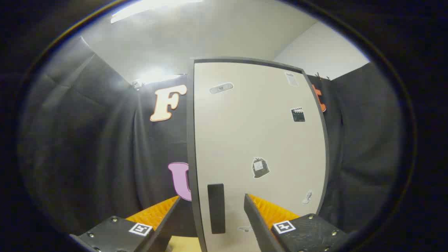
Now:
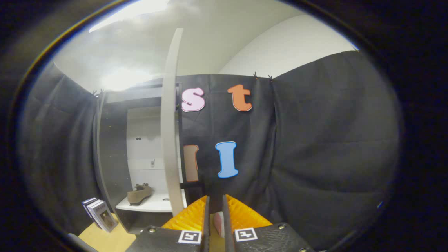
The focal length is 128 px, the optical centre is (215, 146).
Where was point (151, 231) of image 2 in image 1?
on the gripper
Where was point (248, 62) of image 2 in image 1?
[300, 62]
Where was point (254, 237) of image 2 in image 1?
on the gripper
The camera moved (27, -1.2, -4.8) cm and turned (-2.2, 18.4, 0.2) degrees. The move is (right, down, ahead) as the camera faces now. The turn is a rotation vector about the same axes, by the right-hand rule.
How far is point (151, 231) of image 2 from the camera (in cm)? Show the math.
Same point in image 1: it moves with the camera, so can't triangulate
Depth by eye ≈ 6.0 cm
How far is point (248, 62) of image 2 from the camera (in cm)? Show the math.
Same point in image 1: (300, 62)
Lens distortion: too large to triangulate
Depth by eye ≈ 120.5 cm
